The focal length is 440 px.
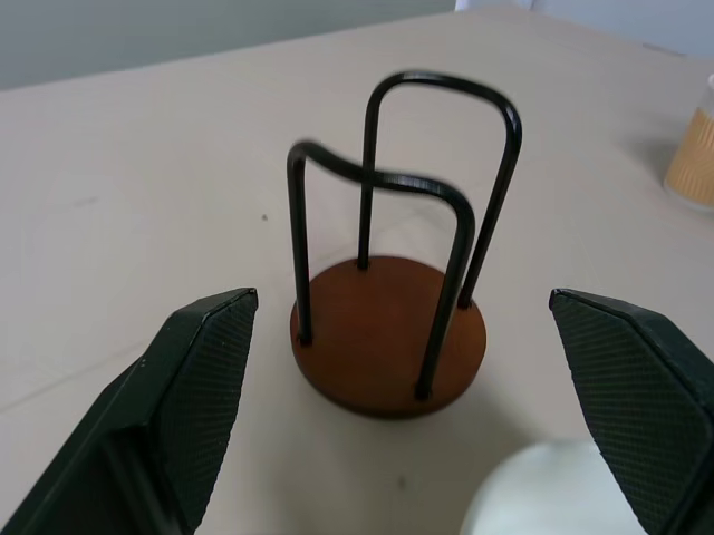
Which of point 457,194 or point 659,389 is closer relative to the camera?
point 659,389

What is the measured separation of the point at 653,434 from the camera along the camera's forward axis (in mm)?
69

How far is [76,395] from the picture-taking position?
0.209 metres

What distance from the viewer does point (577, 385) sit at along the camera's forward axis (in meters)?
0.093

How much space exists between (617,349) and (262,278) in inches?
8.46

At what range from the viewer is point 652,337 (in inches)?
2.83

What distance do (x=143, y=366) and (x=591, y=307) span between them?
83 millimetres

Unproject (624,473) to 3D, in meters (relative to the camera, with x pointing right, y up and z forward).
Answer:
(0.047, -0.036, 0.077)

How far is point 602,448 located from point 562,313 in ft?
0.098

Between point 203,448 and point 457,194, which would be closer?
point 203,448

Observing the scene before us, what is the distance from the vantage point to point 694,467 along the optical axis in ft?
0.199

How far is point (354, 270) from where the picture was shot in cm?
26.7

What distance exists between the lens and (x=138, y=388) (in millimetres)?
63

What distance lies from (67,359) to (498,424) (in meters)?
0.216

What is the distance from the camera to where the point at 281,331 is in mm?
238

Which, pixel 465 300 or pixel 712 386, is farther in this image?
pixel 465 300

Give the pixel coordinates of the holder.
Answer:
[389, 334]

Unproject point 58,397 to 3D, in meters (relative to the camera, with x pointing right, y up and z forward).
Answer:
(-0.142, -0.061, 0.209)
